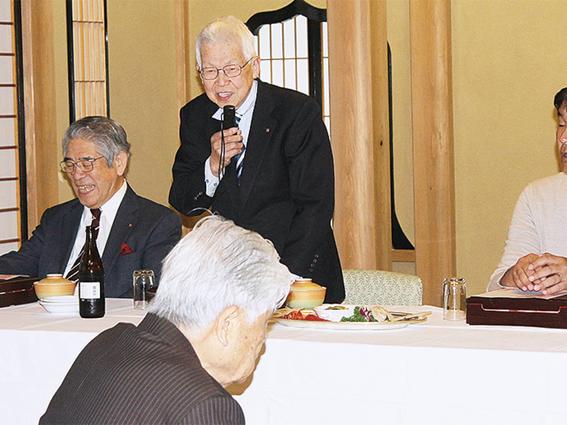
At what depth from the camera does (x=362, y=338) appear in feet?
6.58

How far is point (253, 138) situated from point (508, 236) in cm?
95

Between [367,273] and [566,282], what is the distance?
3.09 feet

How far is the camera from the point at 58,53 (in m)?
4.85

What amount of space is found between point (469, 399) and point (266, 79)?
4.77 meters

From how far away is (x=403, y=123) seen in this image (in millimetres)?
5650

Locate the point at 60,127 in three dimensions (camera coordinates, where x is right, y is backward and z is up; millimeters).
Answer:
(-1303, -4872, 495)

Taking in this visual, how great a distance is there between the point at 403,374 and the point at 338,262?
1.10m

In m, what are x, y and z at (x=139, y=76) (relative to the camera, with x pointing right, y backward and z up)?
(-0.92, -5.36, 0.87)

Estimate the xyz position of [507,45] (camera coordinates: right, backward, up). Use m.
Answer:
(1.43, -5.26, 1.06)

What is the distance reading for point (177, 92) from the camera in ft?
18.7

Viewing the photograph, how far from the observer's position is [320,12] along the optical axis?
19.5 ft

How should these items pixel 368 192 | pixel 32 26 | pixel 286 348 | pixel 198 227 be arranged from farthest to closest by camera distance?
pixel 32 26 → pixel 368 192 → pixel 286 348 → pixel 198 227

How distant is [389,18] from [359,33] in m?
1.75

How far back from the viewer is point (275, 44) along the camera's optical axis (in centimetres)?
614

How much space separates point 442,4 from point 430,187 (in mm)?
1146

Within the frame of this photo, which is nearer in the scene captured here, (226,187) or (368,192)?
(226,187)

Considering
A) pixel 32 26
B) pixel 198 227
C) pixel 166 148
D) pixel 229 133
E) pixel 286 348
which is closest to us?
pixel 198 227

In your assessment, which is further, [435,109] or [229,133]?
[435,109]

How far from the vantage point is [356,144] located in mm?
4015

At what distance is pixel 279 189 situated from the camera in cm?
288

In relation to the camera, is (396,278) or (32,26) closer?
(396,278)

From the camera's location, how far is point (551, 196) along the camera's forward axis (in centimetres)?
281
